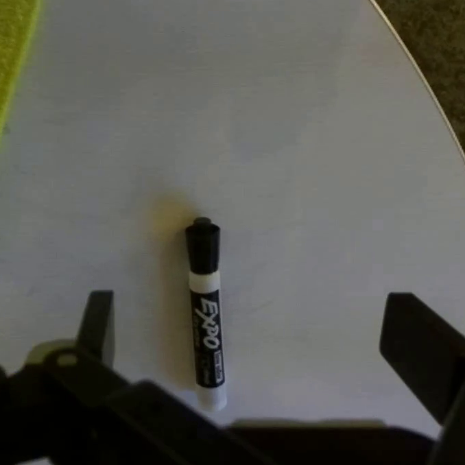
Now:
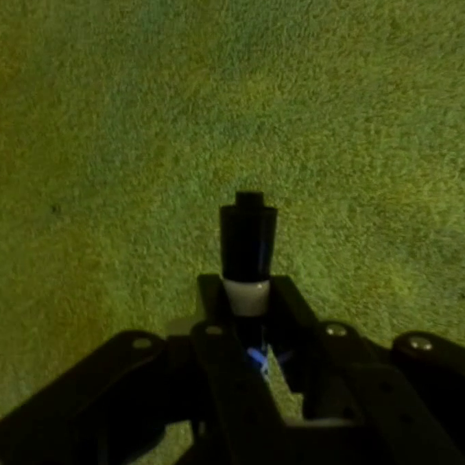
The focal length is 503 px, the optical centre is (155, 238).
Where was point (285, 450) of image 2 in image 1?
on the gripper
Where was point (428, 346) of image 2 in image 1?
on the gripper
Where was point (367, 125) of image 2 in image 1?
out of view
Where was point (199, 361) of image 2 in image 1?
on the gripper
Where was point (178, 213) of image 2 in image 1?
out of view
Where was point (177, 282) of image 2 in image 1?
out of view
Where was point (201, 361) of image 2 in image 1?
on the gripper
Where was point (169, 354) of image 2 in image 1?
on the gripper
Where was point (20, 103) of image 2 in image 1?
out of view
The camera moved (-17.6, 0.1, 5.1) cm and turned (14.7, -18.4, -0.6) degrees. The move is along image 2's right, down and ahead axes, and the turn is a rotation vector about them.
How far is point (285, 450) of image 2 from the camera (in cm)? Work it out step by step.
Same point in image 1: it moves with the camera, so can't triangulate
Estimated depth ≈ 8.0 cm
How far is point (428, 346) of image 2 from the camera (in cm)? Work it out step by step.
Same point in image 1: it moves with the camera, so can't triangulate
Estimated depth ≈ 11.8 cm
